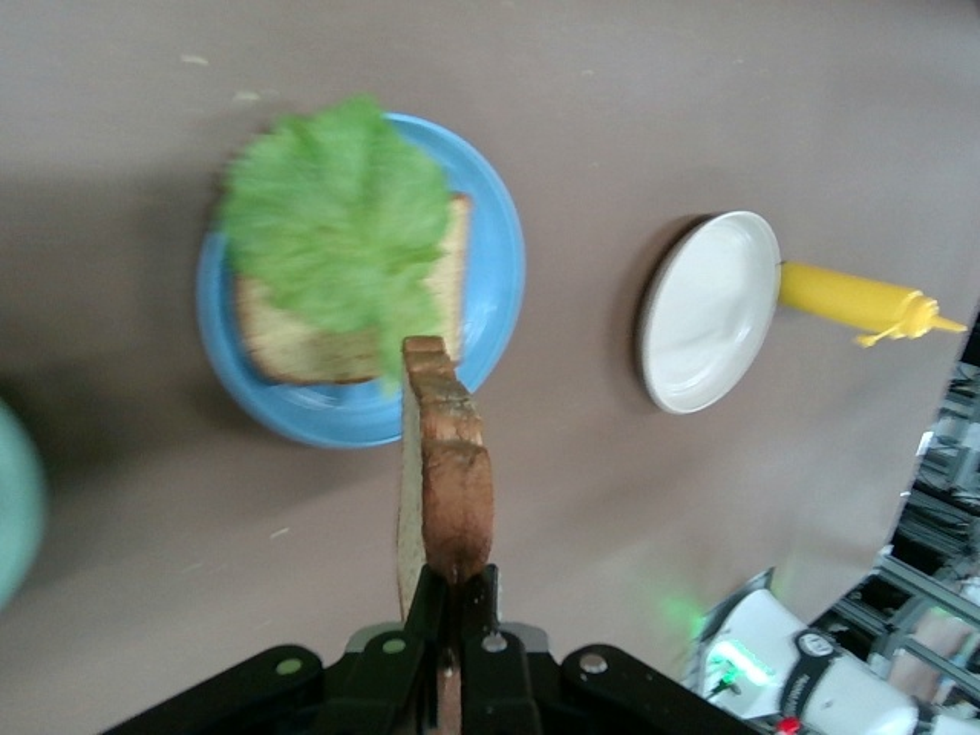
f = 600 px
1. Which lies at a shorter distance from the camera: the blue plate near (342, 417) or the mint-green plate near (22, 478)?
The mint-green plate is nearer the lens.
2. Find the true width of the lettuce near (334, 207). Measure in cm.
Maybe 12.5 cm.
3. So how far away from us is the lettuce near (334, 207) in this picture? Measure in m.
The camera is 0.307 m from the lettuce near (334, 207).
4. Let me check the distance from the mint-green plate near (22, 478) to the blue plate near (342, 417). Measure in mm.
Close to 163 mm.
